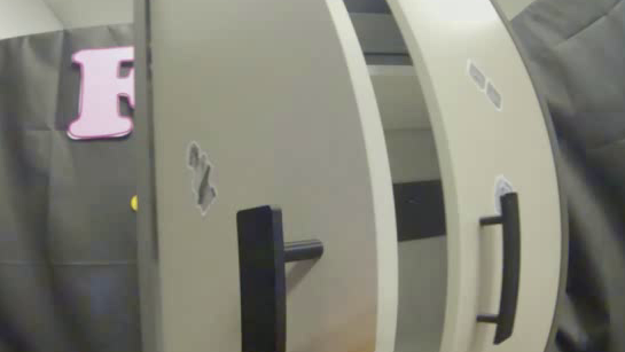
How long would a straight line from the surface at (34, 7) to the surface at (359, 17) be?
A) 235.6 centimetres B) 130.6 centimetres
A
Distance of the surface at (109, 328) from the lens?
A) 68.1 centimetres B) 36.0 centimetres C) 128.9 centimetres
A
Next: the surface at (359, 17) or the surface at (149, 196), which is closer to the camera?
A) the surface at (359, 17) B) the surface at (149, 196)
B
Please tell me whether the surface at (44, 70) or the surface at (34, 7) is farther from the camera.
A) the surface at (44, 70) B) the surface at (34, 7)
B
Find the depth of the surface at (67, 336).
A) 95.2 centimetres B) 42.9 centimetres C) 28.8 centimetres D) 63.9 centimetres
D
